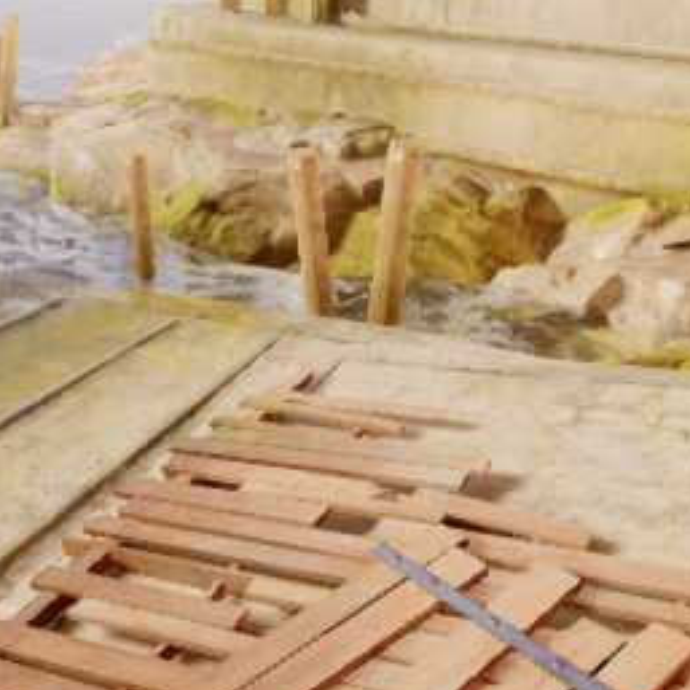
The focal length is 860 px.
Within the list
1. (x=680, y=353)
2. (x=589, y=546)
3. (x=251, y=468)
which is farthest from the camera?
(x=680, y=353)

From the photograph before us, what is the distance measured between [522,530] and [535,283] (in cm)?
589

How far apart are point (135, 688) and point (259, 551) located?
1.17m

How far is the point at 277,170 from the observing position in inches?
477

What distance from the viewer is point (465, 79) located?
12.1 m

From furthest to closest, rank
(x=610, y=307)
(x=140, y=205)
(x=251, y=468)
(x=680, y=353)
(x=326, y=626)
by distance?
(x=140, y=205) → (x=610, y=307) → (x=680, y=353) → (x=251, y=468) → (x=326, y=626)

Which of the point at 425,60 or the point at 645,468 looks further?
the point at 425,60

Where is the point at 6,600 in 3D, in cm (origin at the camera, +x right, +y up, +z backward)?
(-215, -159, -573)

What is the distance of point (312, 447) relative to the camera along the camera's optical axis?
6777 mm

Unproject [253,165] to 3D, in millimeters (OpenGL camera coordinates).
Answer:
(-1310, 2651, -12269)

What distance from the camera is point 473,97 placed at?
12.0 meters

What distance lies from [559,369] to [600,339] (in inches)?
78.8

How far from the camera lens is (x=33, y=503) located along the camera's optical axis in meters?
6.66

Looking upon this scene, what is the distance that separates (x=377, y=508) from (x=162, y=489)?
1.65m

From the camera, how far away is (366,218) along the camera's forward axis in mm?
11978

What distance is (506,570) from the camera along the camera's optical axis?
510 cm

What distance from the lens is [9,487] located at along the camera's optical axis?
22.5ft

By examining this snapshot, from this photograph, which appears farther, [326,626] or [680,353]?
[680,353]

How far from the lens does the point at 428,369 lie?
8.31 metres

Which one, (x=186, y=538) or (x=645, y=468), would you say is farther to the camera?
(x=645, y=468)

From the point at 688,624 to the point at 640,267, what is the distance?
20.3 feet

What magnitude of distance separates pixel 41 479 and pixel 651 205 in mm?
7795

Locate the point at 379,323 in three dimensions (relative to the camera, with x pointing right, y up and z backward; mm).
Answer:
(404, 284, -9684)
